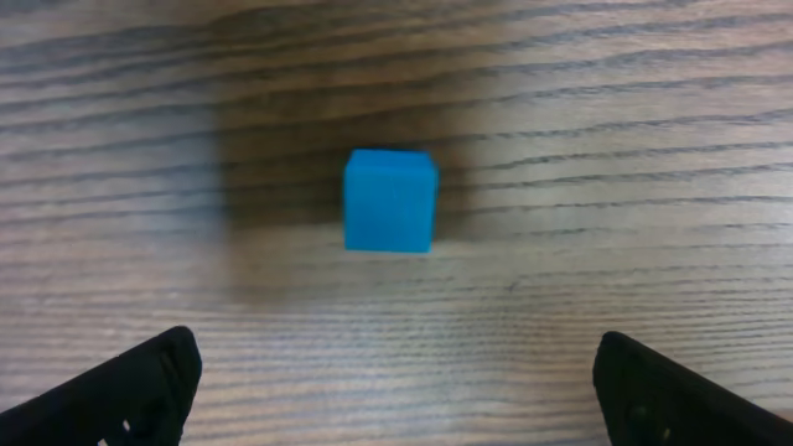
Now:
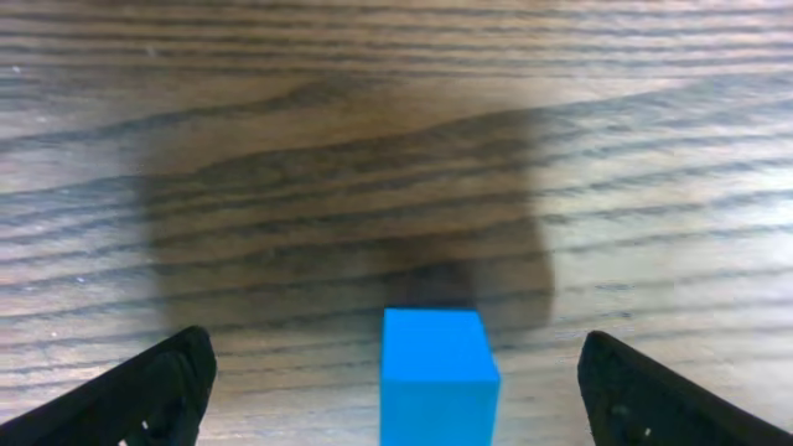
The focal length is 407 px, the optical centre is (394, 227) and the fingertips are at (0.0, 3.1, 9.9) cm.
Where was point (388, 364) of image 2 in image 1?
[351, 166]
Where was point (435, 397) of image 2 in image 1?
[387, 186]
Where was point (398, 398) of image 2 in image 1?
[359, 187]
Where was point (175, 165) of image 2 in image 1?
[192, 16]
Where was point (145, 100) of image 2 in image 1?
out of view
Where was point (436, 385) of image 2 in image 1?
[387, 176]
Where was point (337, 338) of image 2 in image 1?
[316, 176]
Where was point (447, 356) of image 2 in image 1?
[397, 165]
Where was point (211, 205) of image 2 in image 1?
[219, 53]
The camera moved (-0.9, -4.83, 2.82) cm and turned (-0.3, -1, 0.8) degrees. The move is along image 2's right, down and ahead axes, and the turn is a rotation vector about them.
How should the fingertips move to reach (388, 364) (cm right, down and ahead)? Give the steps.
Match in image 1: (351, 166)
Lens distortion: small
Corrected for the turn = (351, 166) rotated by (0.3, 1, -0.8) degrees = (357, 164)
Parallax in y = 164 - 364 = -200 px
Pixels from centre = 164 - 227 = -63 px
Depth = (focal length · move down - pixels from centre · move ahead) / parallax = (407 · (-4.83) - (-63) · 2.82) / (-200) = (-1965.81 - (-177.66)) / (-200) = -1788.15 / (-200) = 8.9 cm
Right of the camera = (x - centre x) · depth / focal length = (388 - 394) · 8.9 / 407 = -0.1 cm
Down from the camera = (y - centre y) · depth / focal length = (364 - 227) · 8.9 / 407 = 3.0 cm
From the fingertips = (right, down, depth) - fingertips = (-0.1, 3.0, 8.9) - (0.0, 3.1, 9.9) = (-0.1, -0.1, -1.0) cm
Would the fingertips close on that exact spot? yes
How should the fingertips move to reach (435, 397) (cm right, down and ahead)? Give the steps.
Match in image 1: (387, 186)
Lens distortion: small
Corrected for the turn = (387, 186) rotated by (0.3, 1, -0.8) degrees = (394, 184)
Parallax in y = 184 - 397 = -213 px
Pixels from centre = 184 - 227 = -43 px
Depth = (focal length · move down - pixels from centre · move ahead) / parallax = (407 · (-4.83) - (-43) · 2.82) / (-213) = (-1965.81 - (-121.26)) / (-213) = -1844.55 / (-213) = 8.7 cm
Right of the camera = (x - centre x) · depth / focal length = (435 - 394) · 8.7 / 407 = 0.9 cm
Down from the camera = (y - centre y) · depth / focal length = (397 - 227) · 8.7 / 407 = 3.6 cm
From the fingertips = (right, down, depth) - fingertips = (0.9, 3.6, 8.7) - (0.0, 3.1, 9.9) = (0.9, 0.5, -1.2) cm
Would the fingertips close on that exact spot? yes
